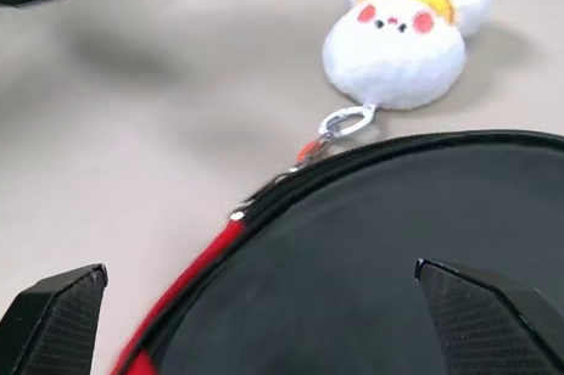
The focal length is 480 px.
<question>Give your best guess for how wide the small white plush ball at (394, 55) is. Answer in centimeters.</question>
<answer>About 5.4 cm.</answer>
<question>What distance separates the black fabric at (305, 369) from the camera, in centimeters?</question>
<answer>That's 15.3 cm.</answer>
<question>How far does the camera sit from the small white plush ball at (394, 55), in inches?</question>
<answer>The camera is 7.8 in from the small white plush ball at (394, 55).</answer>
